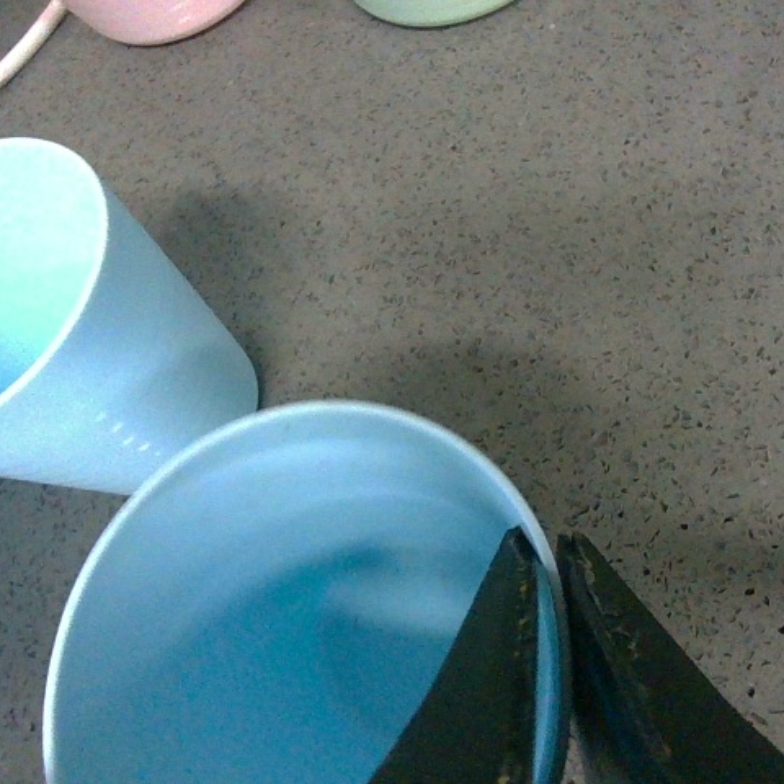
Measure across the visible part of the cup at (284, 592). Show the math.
True span: about 7.2 cm
Endpoints: (72, 592), (561, 592)
Span in the image = 561 - 72 = 489 px
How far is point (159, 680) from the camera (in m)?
0.109
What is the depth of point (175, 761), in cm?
10.6
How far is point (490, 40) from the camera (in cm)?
24.6
